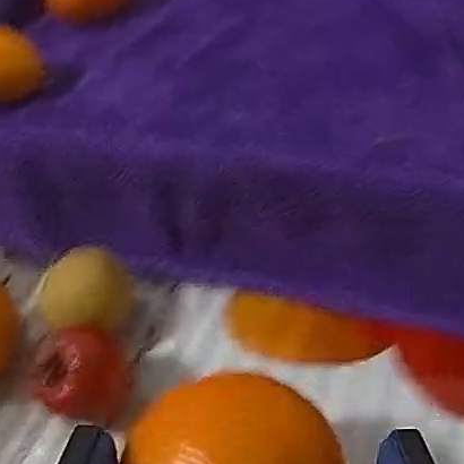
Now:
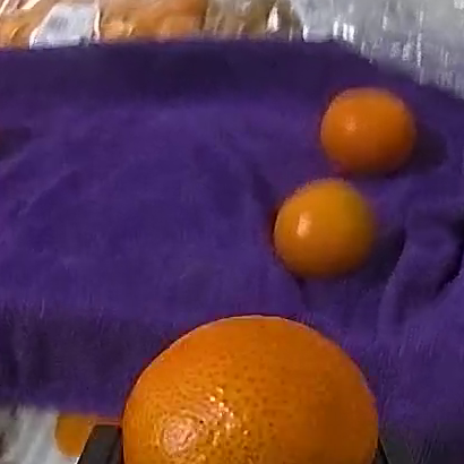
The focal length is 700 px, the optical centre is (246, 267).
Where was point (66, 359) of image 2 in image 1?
[241, 226]
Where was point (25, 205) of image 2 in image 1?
[177, 59]
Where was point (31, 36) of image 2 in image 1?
out of view
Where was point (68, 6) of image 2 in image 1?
out of view
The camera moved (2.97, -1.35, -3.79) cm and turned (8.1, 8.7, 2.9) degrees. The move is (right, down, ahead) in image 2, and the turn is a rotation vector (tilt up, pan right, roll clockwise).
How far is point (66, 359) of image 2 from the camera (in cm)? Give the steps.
Same point in image 1: (241, 226)
Lens distortion: too large to triangulate
Estimated depth ≈ 20.6 cm
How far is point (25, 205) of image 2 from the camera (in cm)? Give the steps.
Same point in image 1: (177, 59)
Lens distortion: too large to triangulate
Estimated depth ≈ 30.8 cm
